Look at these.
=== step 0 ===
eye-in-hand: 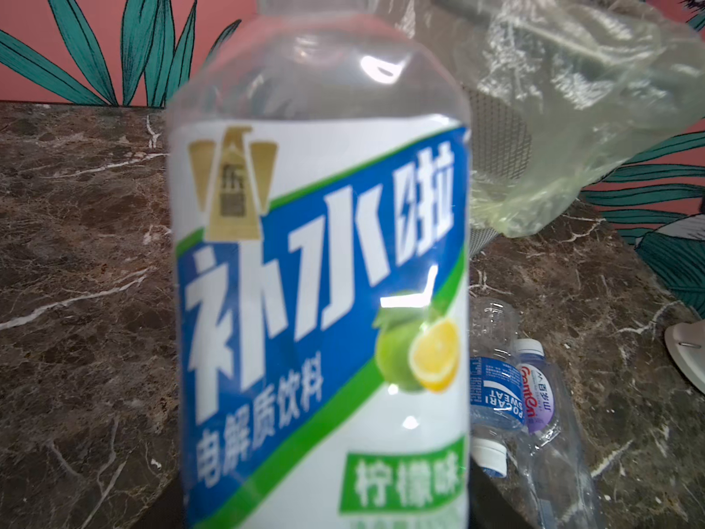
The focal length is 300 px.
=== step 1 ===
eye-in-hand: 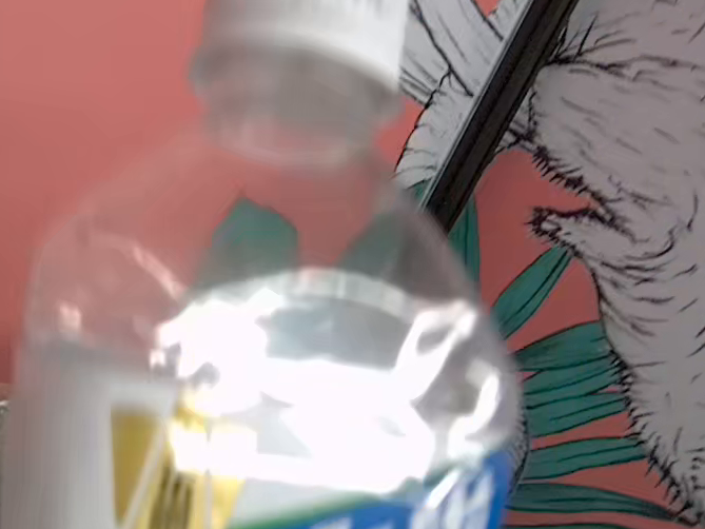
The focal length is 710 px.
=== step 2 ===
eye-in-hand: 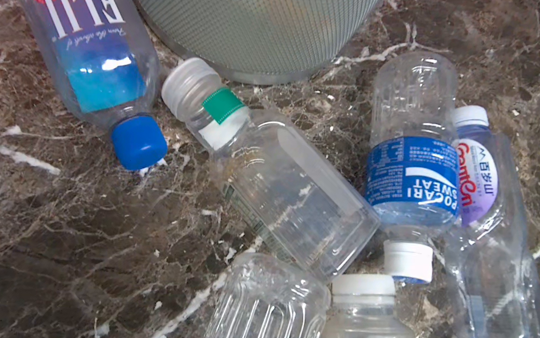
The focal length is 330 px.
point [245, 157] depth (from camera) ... 200 mm
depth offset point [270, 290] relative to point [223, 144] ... -28 mm
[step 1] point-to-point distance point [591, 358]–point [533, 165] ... 196 mm
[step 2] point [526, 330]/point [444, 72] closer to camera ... point [526, 330]
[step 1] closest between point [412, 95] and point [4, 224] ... point [4, 224]
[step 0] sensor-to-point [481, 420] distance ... 298 mm
